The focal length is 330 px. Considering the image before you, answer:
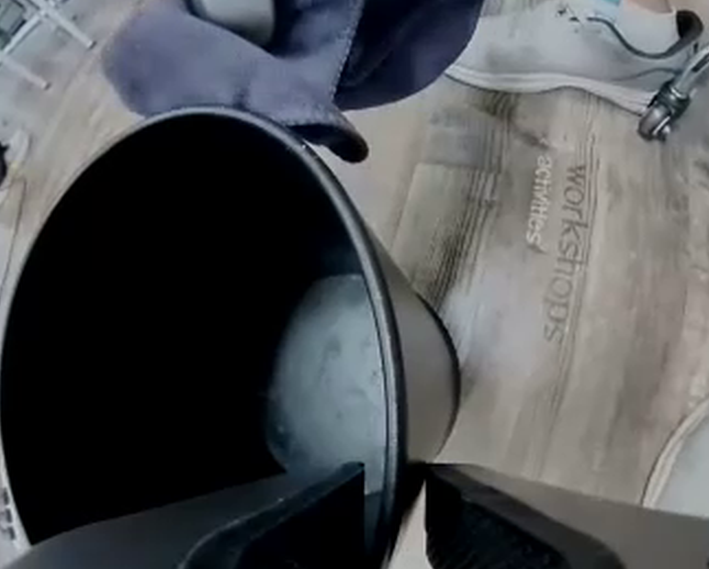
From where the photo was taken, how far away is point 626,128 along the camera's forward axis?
0.946 ft

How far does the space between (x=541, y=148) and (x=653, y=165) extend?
0.130m

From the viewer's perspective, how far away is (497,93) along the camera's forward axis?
1.158 feet

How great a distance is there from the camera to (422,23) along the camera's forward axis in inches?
5.06

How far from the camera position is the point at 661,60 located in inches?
8.54

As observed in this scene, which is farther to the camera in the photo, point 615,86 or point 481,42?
point 481,42

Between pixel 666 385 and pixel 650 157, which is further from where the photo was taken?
pixel 650 157

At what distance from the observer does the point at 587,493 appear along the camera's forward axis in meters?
0.220

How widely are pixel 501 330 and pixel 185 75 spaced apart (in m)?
0.296

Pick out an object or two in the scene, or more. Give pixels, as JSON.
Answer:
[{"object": "thin bin wall", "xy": [402, 383]}]

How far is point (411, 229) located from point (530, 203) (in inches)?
5.01

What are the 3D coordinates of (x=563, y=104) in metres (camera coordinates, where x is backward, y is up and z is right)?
(-0.321, 0.218, 0.240)

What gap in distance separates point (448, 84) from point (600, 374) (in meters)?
0.378

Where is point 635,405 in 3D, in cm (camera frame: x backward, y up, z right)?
(-22.5, -10.8, 25.1)

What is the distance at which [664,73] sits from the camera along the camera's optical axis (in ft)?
0.748

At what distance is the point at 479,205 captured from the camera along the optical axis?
0.326 m

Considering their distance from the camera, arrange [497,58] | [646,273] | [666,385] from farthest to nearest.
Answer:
1. [497,58]
2. [646,273]
3. [666,385]

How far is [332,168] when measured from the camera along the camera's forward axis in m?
0.402
